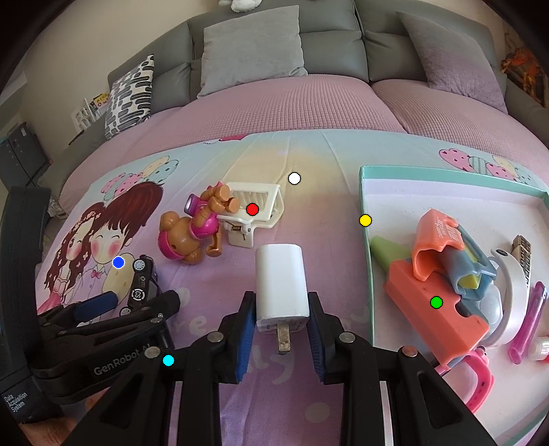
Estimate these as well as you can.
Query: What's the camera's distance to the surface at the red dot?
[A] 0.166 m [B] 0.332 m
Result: [A]
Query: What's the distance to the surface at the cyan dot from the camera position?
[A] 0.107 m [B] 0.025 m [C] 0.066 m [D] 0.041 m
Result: [C]
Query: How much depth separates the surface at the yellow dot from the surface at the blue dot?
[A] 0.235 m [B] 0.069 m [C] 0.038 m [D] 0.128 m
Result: [B]
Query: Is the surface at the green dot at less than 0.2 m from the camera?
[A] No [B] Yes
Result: [B]
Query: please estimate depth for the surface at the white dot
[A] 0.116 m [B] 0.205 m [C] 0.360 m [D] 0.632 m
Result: [B]
